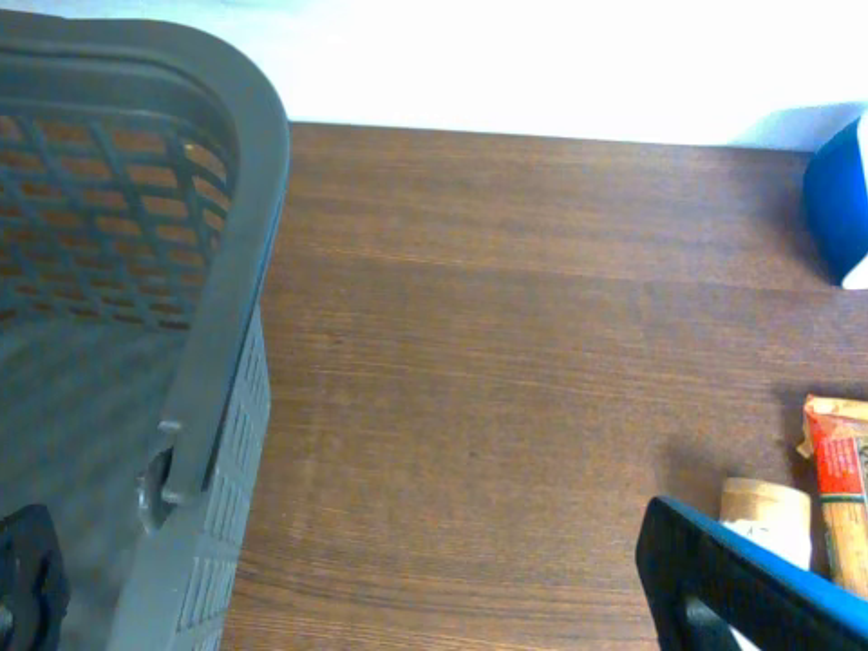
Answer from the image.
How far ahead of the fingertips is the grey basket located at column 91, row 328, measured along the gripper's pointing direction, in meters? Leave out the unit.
0.353
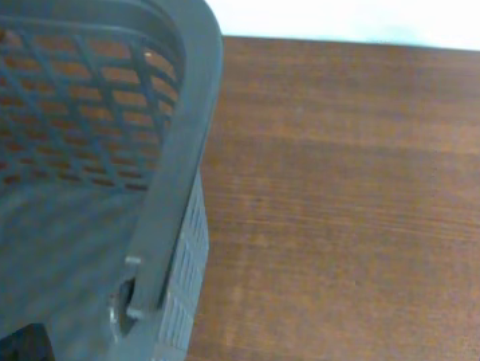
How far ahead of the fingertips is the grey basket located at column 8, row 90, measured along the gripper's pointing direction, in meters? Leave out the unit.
0.254
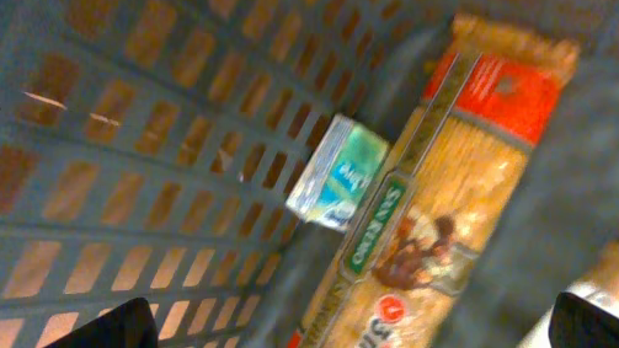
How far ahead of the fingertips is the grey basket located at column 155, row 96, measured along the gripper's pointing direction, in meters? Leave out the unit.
0.106
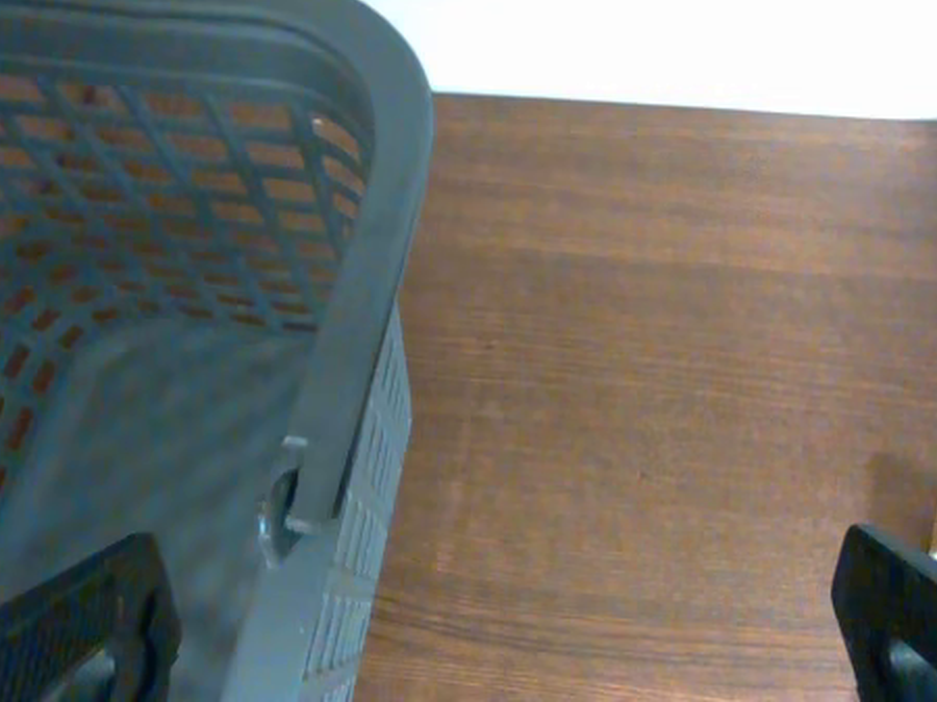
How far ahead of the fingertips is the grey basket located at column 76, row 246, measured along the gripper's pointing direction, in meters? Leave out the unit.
0.302
